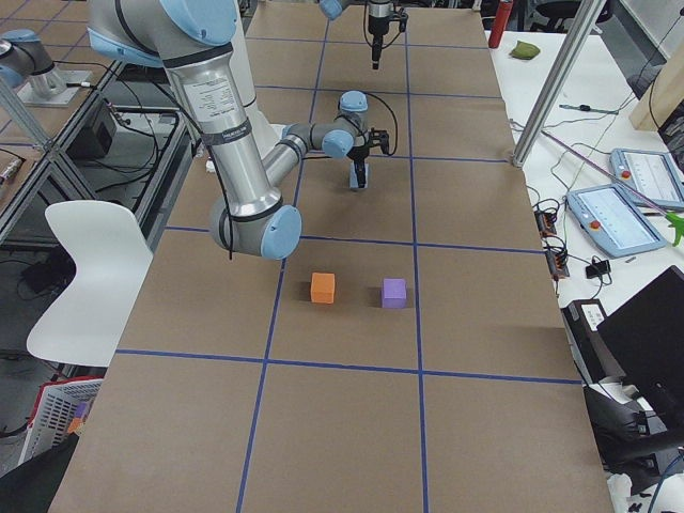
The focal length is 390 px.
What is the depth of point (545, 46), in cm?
210.2
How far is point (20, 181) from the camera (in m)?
1.425
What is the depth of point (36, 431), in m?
1.513
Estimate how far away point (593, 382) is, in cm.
108.2
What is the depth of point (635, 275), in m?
1.286
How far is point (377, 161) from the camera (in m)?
1.447
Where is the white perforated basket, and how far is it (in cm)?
(62, 405), 166.3 cm
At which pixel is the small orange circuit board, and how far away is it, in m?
(546, 221), 1.375 m
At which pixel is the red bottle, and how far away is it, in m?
(501, 19), 1.987 m
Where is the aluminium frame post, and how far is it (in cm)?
(559, 82), 115.2 cm
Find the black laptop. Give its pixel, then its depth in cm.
(646, 333), 86.4 cm
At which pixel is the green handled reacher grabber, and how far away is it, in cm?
(677, 221), 130.0 cm
